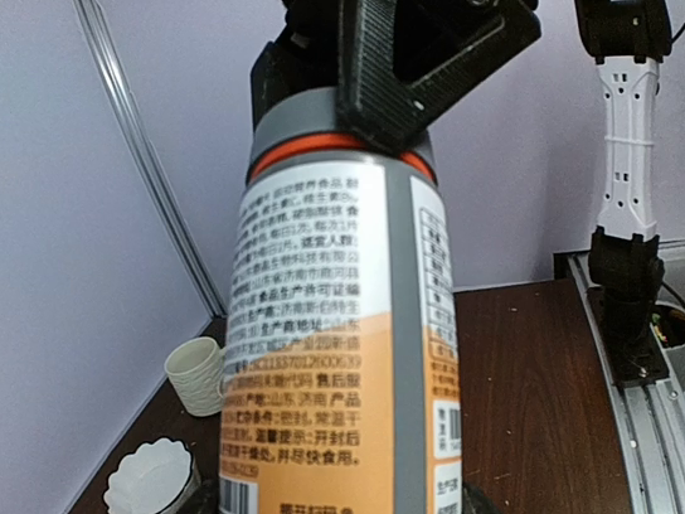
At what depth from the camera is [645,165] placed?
351 millimetres

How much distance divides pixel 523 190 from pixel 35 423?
0.832m

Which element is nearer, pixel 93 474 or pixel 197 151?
pixel 93 474

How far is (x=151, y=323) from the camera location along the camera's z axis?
745 millimetres

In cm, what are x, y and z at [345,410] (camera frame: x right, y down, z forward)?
(0.1, 2.5, 6.6)

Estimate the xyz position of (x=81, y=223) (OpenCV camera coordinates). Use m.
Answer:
(-0.446, -0.064, 0.630)

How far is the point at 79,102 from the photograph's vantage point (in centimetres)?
64.7

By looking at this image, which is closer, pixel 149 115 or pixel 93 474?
pixel 93 474

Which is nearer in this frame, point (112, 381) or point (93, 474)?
point (93, 474)

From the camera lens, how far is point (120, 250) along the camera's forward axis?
705 millimetres

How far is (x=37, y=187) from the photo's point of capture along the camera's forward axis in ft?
1.817

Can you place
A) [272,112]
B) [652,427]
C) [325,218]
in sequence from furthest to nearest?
[652,427], [272,112], [325,218]

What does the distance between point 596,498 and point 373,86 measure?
1.321 ft

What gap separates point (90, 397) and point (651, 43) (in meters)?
0.877

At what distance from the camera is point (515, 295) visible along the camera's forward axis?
0.621 metres

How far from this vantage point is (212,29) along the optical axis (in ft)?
2.088

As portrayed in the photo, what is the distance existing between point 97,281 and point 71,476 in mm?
330

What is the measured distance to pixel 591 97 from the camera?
1.760 ft

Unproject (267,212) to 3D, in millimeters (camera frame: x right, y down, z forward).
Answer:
(-15, -9, 87)

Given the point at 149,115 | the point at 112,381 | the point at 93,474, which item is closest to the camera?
the point at 93,474

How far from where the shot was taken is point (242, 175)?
757mm

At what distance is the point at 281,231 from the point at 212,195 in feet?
2.493

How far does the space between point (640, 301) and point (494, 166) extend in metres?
0.310
